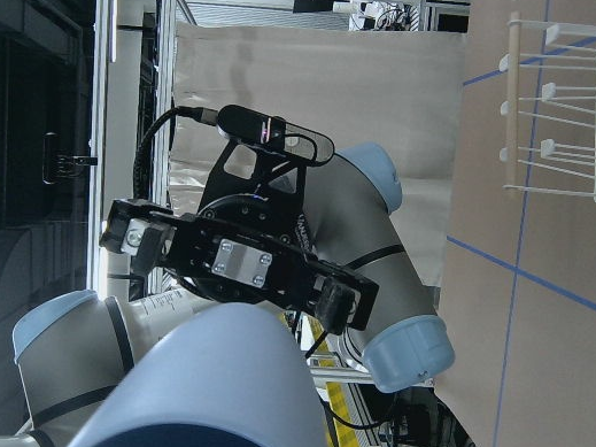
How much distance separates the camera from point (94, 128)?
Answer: 129.5 cm
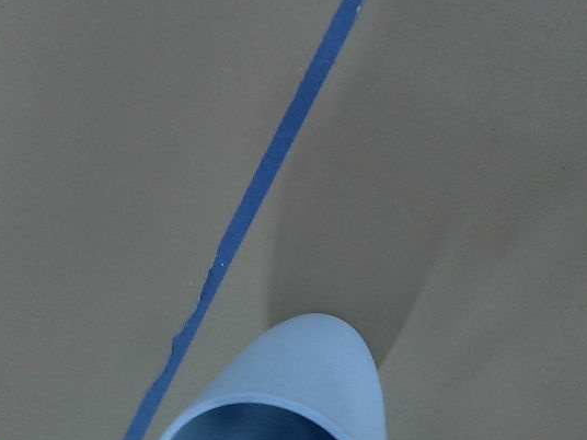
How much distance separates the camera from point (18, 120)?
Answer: 25.7 cm
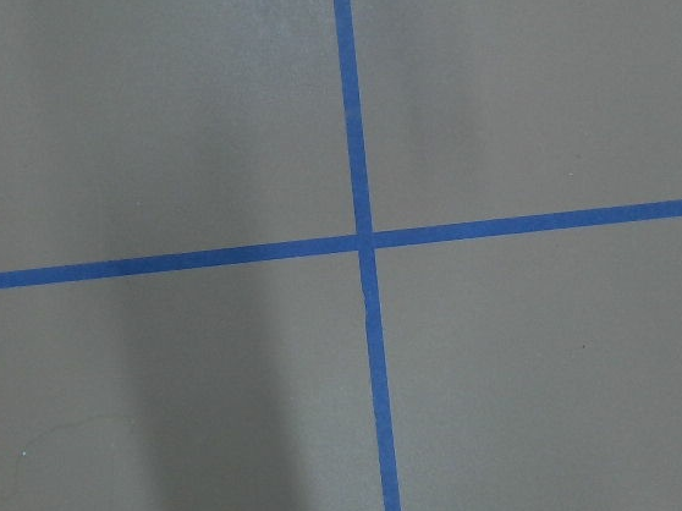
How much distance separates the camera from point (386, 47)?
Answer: 34.0 cm
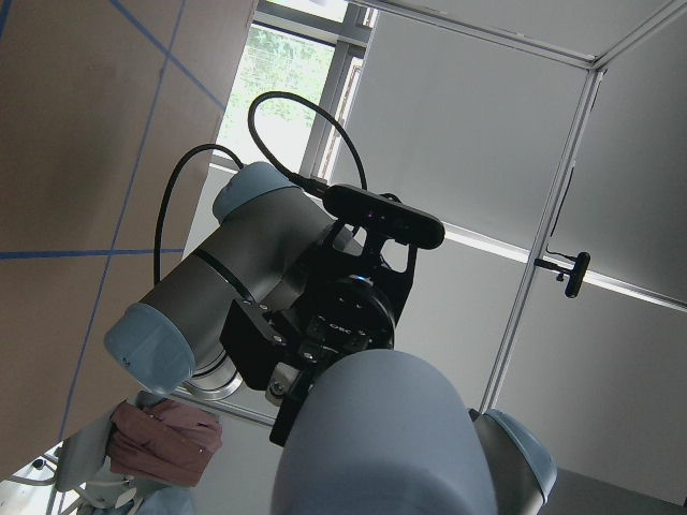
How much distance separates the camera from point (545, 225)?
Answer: 135.4 cm
